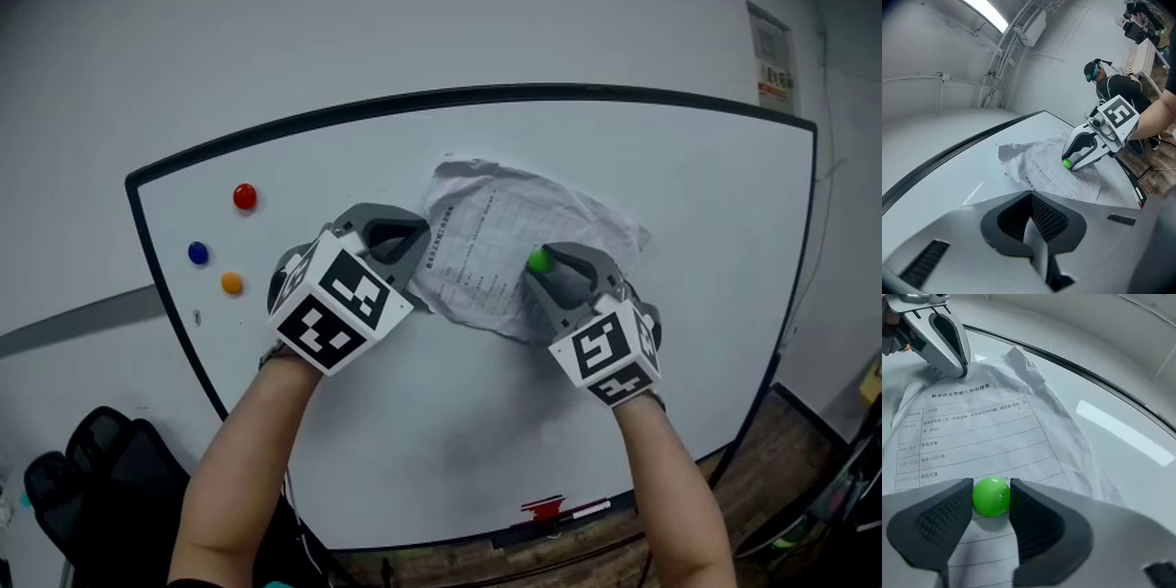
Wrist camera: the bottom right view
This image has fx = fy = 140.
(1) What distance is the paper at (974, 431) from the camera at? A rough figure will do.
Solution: 0.13 metres, roughly.
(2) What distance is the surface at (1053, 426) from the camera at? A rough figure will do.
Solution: 0.15 metres, roughly.
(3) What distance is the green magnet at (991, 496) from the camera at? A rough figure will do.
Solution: 0.11 metres, roughly.
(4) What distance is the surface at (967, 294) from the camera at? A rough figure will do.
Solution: 1.43 metres, roughly.
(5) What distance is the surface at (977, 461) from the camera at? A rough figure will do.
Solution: 0.12 metres, roughly.
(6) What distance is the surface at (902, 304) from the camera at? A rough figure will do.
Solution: 0.07 metres, roughly.
